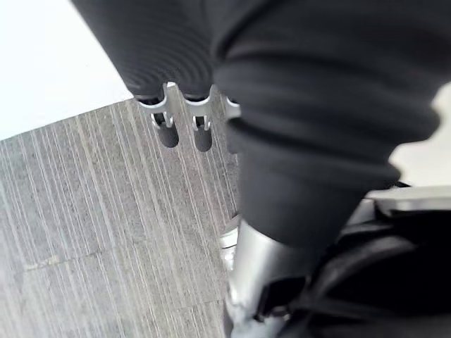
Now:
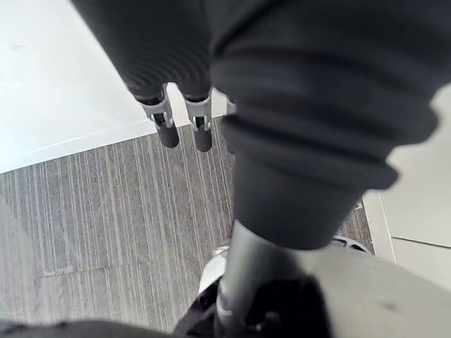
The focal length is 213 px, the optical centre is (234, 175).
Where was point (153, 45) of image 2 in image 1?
on the gripper
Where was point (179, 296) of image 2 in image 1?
[182, 271]
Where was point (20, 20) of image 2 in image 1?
out of view
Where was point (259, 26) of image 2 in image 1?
on the gripper
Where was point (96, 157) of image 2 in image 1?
[67, 130]
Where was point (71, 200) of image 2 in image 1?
[44, 183]
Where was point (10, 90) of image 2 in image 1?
out of view
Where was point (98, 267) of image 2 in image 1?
[88, 253]
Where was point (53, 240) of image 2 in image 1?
[29, 230]
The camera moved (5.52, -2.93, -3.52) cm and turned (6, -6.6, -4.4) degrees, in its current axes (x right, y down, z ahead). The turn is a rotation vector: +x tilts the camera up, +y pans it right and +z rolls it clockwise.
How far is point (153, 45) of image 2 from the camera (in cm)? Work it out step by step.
In image 1: it moves with the camera, so can't triangulate
Estimated depth ≈ 7.6 cm
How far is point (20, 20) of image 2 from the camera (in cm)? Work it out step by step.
In image 1: out of view, so can't triangulate
Estimated depth ≈ 26.4 cm
